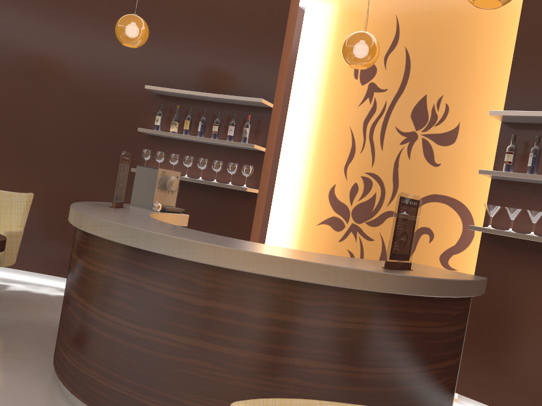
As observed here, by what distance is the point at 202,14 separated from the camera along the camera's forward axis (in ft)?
19.2

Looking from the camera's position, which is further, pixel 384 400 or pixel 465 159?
pixel 465 159

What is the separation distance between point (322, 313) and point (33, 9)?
5.14 meters

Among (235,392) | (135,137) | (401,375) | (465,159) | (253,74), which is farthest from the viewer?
(135,137)

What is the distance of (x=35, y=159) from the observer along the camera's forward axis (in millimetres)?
6092

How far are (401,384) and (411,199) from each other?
977 mm

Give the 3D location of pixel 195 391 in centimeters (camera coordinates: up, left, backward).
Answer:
(-93, 37, -272)

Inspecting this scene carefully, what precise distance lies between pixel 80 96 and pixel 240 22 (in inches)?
76.3

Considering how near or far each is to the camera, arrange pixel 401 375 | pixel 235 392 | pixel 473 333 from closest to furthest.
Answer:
pixel 235 392 → pixel 401 375 → pixel 473 333

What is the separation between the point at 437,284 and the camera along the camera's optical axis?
2.88 m

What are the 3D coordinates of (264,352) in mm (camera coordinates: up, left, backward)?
(-722, 32, -2677)

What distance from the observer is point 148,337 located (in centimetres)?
281

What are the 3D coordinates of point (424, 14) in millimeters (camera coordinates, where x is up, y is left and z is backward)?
(1886, -1534, -5524)

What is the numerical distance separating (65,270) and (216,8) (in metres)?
3.26

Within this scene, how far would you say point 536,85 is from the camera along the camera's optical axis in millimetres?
4128

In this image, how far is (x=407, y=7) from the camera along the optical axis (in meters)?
5.64

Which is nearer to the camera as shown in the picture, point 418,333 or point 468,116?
point 418,333

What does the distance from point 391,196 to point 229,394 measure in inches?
132

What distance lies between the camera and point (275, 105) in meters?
5.58

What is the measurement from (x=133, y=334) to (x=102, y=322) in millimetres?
244

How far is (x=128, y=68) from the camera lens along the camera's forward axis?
6.02 meters

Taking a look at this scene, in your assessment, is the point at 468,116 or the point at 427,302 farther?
the point at 468,116

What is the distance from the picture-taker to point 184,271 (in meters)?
2.75
